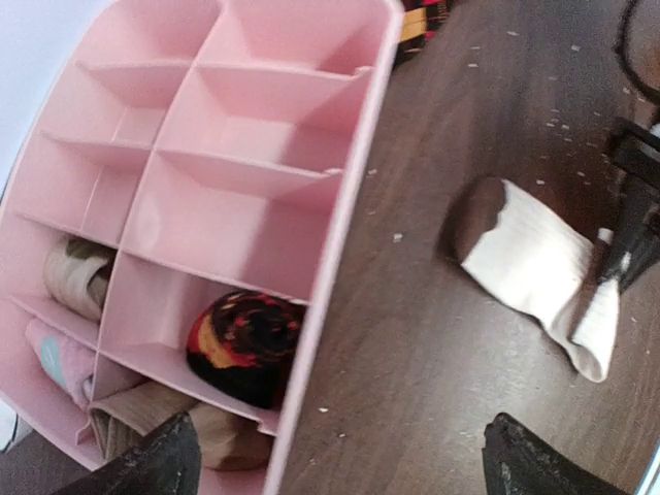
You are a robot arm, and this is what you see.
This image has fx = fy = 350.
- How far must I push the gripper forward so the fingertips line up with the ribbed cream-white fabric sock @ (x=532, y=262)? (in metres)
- 0.131m.
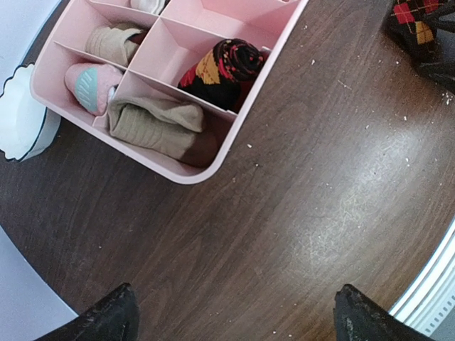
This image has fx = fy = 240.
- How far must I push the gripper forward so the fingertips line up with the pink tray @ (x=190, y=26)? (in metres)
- 0.156m.
